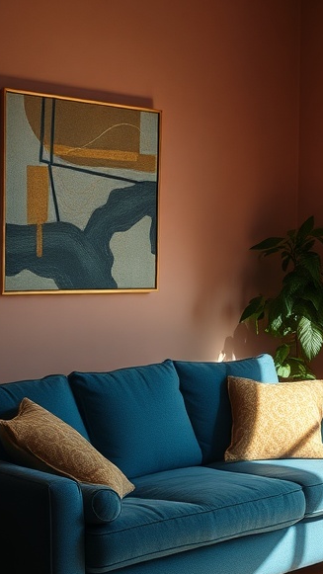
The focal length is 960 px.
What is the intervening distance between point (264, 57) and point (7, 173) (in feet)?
6.55

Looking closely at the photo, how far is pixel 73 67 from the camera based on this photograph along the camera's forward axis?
4.66 metres

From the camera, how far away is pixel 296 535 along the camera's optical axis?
3.99 m

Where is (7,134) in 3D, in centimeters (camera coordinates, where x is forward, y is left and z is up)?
(436, 69, 68)

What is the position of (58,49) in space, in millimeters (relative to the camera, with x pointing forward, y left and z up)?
(4594, 480, 1100)

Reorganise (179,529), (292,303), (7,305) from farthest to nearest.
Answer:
1. (292,303)
2. (7,305)
3. (179,529)

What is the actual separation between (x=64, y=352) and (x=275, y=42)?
233 cm

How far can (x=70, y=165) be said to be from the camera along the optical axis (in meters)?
4.60

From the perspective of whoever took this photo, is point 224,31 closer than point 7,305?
No

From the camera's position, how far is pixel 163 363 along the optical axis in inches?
181

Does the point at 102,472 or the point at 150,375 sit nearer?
the point at 102,472

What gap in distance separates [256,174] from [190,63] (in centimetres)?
78

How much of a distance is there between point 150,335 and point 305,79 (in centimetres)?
193

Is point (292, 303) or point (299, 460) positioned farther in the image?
point (292, 303)

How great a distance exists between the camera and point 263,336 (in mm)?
5696

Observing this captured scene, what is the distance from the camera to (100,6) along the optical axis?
4.77 m

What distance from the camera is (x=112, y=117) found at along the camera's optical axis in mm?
4778

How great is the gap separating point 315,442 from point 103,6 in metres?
2.33

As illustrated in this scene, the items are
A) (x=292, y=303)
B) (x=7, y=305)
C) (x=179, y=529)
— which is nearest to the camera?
(x=179, y=529)

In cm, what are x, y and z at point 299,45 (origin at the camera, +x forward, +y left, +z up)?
(589, -82, 143)

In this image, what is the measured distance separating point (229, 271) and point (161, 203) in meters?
0.64

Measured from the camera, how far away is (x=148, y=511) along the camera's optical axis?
11.1 feet

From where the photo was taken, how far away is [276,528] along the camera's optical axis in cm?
383
